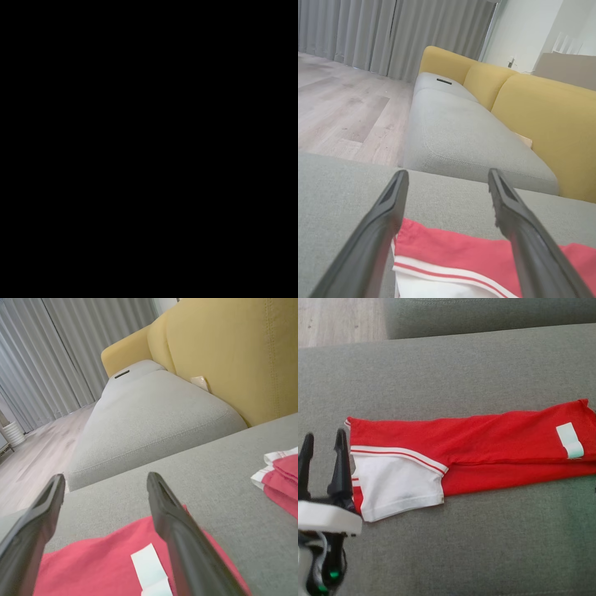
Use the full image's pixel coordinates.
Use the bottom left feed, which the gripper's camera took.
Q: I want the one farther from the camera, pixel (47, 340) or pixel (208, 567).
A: Pixel (47, 340)
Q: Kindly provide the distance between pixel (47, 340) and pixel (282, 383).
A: 372.0 cm
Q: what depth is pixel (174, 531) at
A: 7.8 cm
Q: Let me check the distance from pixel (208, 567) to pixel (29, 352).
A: 414.4 cm
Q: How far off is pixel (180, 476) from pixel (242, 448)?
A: 11.3 cm
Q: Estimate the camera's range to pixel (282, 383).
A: 51.2 cm
